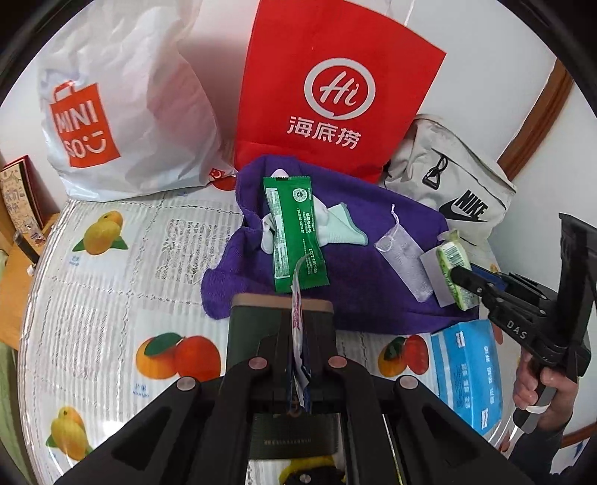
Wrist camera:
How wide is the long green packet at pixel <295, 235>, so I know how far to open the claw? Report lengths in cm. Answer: Best guess: 4.8 centimetres.
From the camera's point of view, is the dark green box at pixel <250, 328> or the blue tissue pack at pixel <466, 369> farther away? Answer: Farther: the blue tissue pack
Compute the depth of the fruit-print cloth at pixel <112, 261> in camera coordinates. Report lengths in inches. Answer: 7.7 inches from the camera.
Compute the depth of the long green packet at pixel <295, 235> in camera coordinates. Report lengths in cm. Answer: It's 23.8 centimetres away.
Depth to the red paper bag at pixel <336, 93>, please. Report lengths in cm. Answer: Looks like 21.7 centimetres.
